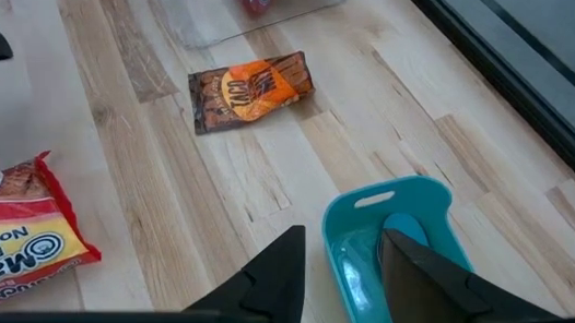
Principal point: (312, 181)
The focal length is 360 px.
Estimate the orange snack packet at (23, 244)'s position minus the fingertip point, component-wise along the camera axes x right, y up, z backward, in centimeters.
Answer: [-20.6, -2.5, -13.0]
